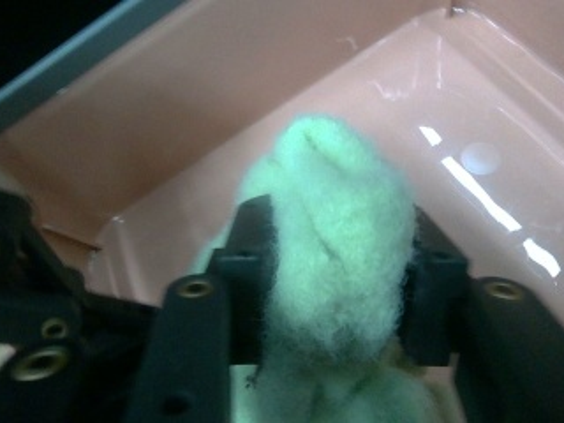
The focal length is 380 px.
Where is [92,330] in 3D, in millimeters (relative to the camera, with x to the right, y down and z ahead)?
(-39, 24, 79)

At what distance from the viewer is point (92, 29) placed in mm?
143

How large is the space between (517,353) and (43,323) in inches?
3.14

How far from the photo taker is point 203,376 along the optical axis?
2.02 inches

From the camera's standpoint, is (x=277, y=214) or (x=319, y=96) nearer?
(x=277, y=214)

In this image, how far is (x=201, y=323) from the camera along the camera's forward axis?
6.2 cm

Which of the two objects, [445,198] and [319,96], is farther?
[319,96]

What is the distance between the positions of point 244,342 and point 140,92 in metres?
0.131

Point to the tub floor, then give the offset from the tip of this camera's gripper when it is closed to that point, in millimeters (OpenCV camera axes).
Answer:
[489,177], offset (79, -21, 51)

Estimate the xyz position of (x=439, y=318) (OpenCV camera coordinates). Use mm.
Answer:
(31, 21, 76)

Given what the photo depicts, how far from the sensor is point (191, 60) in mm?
166

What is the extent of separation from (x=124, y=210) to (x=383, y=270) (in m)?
0.178

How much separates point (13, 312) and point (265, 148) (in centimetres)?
15.1

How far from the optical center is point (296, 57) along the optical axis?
7.44 inches

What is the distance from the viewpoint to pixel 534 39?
16.9 centimetres

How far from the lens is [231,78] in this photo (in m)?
0.181

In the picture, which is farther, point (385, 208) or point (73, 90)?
point (73, 90)

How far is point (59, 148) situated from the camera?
170mm
